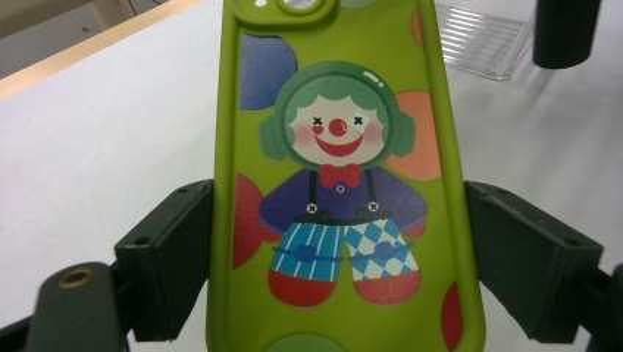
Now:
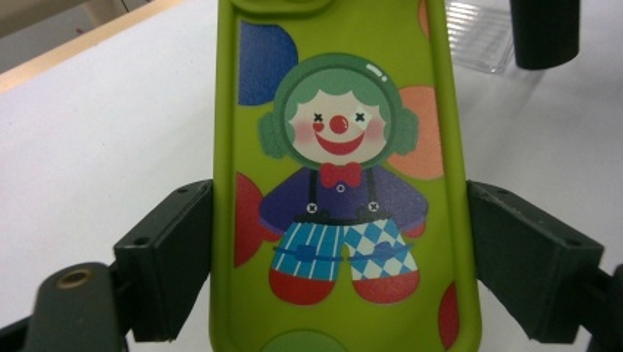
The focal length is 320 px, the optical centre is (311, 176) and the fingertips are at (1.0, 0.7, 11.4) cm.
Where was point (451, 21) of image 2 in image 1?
[458, 29]
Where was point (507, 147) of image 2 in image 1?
[513, 152]
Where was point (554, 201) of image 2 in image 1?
[557, 203]
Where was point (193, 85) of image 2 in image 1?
[206, 87]
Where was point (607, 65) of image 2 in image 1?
[611, 73]
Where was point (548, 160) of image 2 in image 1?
[553, 165]
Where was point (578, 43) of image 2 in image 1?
[590, 47]
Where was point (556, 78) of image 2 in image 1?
[560, 86]
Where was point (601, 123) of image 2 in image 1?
[604, 130]
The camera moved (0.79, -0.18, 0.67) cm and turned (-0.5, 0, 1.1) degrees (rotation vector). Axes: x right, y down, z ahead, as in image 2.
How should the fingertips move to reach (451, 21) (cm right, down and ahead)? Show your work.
Same point in image 1: (458, 29)
Lens distortion: small
Corrected for the turn = (458, 29) rotated by (0.5, 0, -1.1) degrees = (456, 23)
Disparity in x = 456 − 451 = 5 px, too small to triangulate
Estimated depth ≈ 29.3 cm
Right of the camera ≈ 13.0 cm
Down from the camera ≈ -14.4 cm
Offset = (right, down, depth) − fingertips = (13.0, -14.4, 29.3) − (1.0, 0.7, 11.4) = (12.0, -15.1, 17.9) cm
Would the fingertips close on that exact spot? no
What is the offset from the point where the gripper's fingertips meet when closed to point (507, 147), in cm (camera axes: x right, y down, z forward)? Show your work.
Same point in image 1: (513, 152)
Lens distortion: small
Corrected for the turn = (513, 152) rotated by (0.5, 0, -1.1) degrees = (513, 145)
Disparity in x = 513 − 507 = 6 px, too small to triangulate
Estimated depth ≈ 20.3 cm
Right of the camera = (x − centre x) × depth / focal length = (507 − 311) × 20.3 / 320 = 12.4 cm
Down from the camera = (y − centre y) × depth / focal length = (147 − 176) × 20.3 / 320 = -1.8 cm
Offset = (right, down, depth) − fingertips = (12.4, -1.8, 20.3) − (1.0, 0.7, 11.4) = (11.4, -2.5, 8.9) cm
Would the fingertips close on that exact spot? no
